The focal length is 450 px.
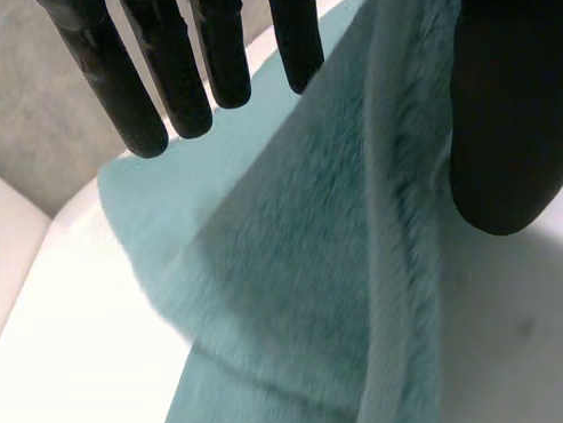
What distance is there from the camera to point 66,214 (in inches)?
23.33

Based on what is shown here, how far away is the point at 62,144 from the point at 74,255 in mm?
257

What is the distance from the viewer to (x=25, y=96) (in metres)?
0.59

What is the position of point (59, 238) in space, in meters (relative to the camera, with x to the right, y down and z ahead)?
(-0.255, 0.031, 0.521)

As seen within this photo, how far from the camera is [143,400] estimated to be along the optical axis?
0.21 meters

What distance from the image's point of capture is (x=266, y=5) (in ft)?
2.03

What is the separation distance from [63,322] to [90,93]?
0.38m

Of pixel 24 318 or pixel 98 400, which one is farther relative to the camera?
pixel 24 318

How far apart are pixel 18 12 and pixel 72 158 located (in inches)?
7.71

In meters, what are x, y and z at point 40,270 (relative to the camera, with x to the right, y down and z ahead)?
(-0.255, 0.062, 0.479)

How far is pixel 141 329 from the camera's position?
10.19 inches

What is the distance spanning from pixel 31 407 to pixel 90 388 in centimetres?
6.0

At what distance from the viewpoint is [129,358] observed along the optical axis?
0.804 feet

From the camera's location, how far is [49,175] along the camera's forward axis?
63.8cm

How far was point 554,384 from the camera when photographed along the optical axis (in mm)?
124

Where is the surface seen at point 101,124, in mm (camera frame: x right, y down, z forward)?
(-253, -123, 628)

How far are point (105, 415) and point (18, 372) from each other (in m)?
0.15

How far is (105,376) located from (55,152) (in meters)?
0.47

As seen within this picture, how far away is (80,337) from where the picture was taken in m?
0.30
